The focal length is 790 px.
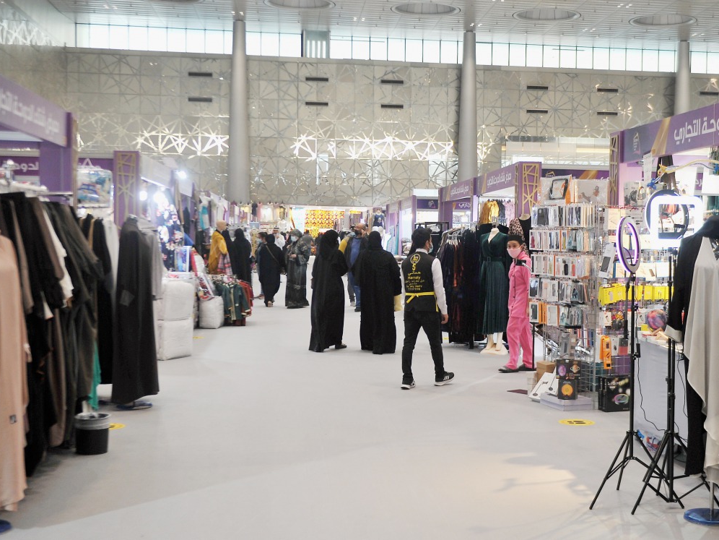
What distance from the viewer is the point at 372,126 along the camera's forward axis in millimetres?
27044

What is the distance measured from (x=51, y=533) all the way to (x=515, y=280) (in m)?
5.30

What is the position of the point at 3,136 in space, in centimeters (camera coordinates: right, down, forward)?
(-268, -100, 598)

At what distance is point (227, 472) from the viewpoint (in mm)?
4522

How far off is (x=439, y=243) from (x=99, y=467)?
26.0 ft

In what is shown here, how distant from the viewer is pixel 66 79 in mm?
25579

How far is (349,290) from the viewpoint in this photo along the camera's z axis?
50.7ft

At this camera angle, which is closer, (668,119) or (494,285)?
(668,119)

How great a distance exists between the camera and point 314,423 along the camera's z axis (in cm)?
576

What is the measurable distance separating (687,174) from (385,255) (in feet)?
12.6

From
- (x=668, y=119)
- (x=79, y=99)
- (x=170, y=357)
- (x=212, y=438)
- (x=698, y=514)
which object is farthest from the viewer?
(x=79, y=99)

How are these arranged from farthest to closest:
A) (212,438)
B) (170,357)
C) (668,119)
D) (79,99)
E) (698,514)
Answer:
1. (79,99)
2. (170,357)
3. (668,119)
4. (212,438)
5. (698,514)

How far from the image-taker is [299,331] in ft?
37.3

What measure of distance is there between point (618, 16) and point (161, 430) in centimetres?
2211

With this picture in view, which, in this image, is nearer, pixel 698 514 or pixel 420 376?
pixel 698 514

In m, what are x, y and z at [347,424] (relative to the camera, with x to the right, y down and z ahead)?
(-0.09, 1.12, 5.73)

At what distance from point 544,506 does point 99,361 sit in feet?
11.5

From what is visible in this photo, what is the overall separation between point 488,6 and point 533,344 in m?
17.3

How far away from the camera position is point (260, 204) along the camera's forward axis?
25152 mm

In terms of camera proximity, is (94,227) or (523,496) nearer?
(523,496)

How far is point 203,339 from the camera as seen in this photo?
10.3m

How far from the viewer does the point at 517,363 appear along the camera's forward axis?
8057 millimetres

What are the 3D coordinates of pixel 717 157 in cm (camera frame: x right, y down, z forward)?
(284, -89, 626)
